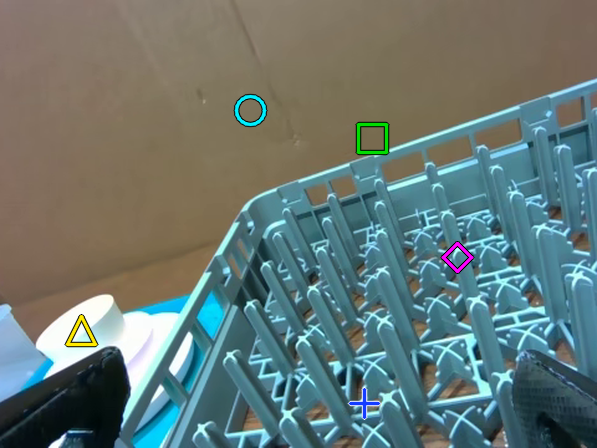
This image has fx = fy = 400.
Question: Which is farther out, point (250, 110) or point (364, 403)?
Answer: point (250, 110)

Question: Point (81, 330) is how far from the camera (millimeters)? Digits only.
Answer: 387

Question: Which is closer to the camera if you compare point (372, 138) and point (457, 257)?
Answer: point (457, 257)

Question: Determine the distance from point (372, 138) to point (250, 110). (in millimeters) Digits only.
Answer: 180

